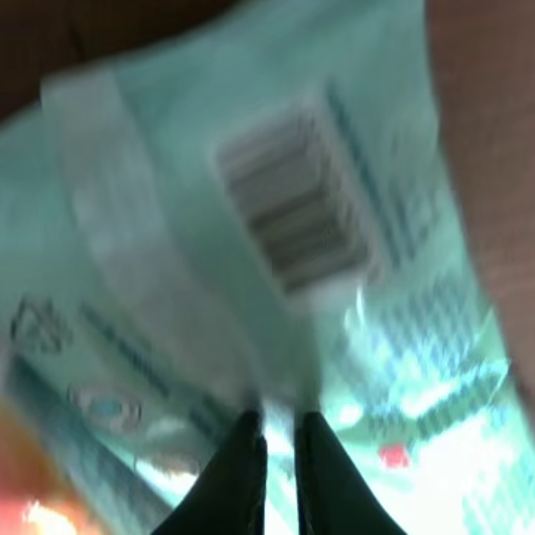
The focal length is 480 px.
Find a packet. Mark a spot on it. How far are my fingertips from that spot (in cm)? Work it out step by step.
Where the fingertips would meet: pixel (271, 439), depth ≈ 9.5 cm
Packet: pixel (193, 231), depth ≈ 7.4 cm
Ahead = object depth - fingertip depth = 7.4 - 9.5 = -2.1 cm
Right of the fingertips ≈ -1.2 cm
Down from the fingertips ≈ -3.9 cm
Total distance = sqrt(ahead^2 + right^2 + down^2) = sqrt((-2.1)^2 + (-1.2)^2 + (-3.9)^2) = 4.6 cm
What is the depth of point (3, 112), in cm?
7.5
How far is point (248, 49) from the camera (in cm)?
6.8
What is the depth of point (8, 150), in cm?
7.1
